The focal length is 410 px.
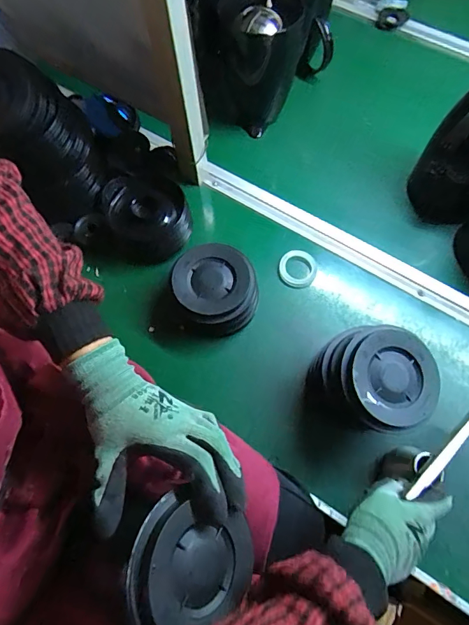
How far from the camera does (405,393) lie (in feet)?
1.516

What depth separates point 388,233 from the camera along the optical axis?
26.46 inches

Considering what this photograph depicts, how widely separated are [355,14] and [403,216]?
479mm

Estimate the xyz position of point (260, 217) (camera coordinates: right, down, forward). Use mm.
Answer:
(43, -157, 680)

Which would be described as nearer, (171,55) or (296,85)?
(171,55)

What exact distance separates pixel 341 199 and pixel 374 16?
0.416 m

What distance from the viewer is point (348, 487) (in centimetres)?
51.3

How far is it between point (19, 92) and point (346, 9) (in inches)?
27.26

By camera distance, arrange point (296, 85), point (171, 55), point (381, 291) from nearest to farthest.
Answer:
point (171, 55) < point (381, 291) < point (296, 85)

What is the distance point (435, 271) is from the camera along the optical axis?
0.643 meters

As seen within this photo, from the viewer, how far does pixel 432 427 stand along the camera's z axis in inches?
20.90

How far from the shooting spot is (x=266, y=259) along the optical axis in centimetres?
63.4

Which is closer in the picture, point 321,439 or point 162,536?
point 162,536

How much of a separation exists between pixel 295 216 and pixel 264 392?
0.290 meters

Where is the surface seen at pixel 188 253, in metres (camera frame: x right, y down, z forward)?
(-0.066, -0.084, 0.588)

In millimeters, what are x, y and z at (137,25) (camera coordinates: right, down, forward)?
(-123, -364, 522)

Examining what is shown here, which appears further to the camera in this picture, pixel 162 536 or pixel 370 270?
pixel 370 270

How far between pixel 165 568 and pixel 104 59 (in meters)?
0.684

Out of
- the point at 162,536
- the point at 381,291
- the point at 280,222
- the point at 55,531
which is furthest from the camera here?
the point at 280,222

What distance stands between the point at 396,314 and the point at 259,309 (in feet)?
0.649

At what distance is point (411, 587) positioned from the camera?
482 mm

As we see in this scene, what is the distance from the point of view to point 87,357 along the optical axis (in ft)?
1.201

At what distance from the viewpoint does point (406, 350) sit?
47.4 centimetres
